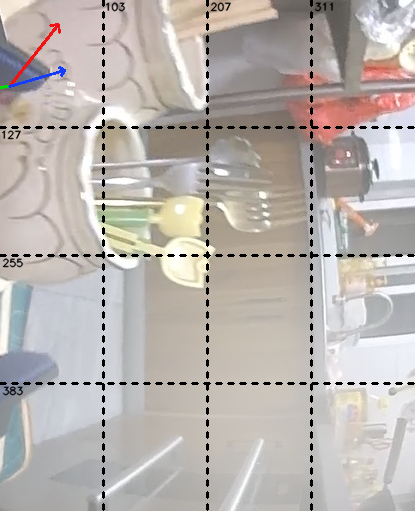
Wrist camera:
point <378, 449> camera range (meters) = 1.7
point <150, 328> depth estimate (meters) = 1.7
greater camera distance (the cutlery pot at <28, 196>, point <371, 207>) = point <371, 207>
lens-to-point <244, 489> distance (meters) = 0.7
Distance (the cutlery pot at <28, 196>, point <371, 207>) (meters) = 2.3
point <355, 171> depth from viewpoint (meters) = 1.7
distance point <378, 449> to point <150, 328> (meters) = 1.2
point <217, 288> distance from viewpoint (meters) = 1.7
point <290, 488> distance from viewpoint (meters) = 0.8
